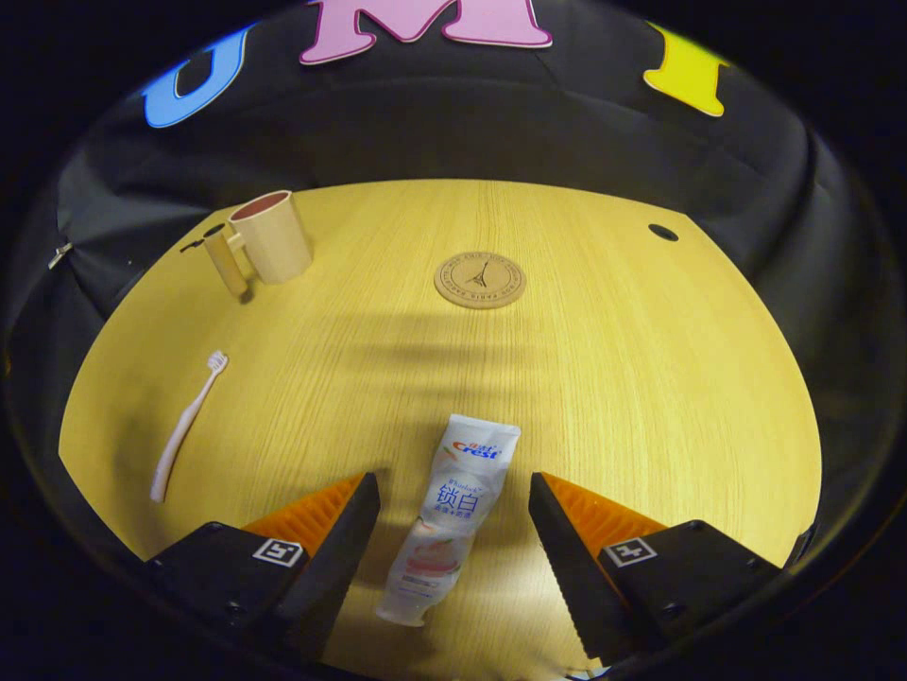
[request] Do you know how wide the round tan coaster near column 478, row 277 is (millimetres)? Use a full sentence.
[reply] Measured across, the round tan coaster near column 478, row 277 comes to 95 millimetres.
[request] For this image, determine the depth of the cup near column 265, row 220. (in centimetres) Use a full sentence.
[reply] The depth of the cup near column 265, row 220 is 24.4 centimetres.
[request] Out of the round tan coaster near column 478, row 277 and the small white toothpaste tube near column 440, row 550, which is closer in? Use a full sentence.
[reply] When the round tan coaster near column 478, row 277 and the small white toothpaste tube near column 440, row 550 are compared by distance to the camera, the closer is the small white toothpaste tube.
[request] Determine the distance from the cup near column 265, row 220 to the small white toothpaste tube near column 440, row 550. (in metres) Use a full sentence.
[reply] A straight line from the cup near column 265, row 220 to the small white toothpaste tube near column 440, row 550 would be 0.352 metres long.
